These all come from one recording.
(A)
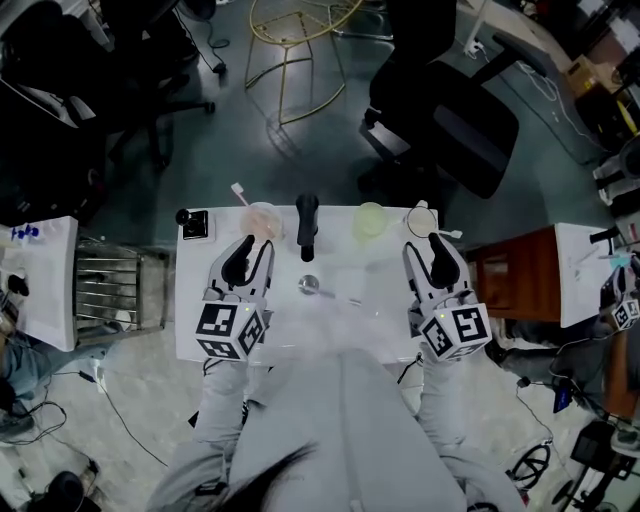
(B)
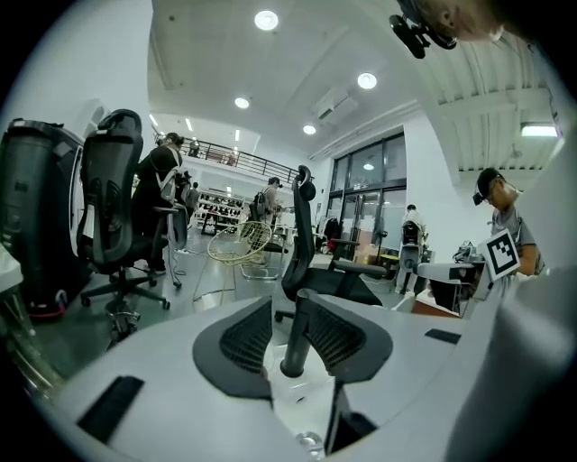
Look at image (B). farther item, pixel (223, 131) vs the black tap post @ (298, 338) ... pixel (223, 131)
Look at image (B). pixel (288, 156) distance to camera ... 5.85 m
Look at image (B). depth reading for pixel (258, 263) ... 2.27 m
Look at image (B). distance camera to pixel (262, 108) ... 4.13 m
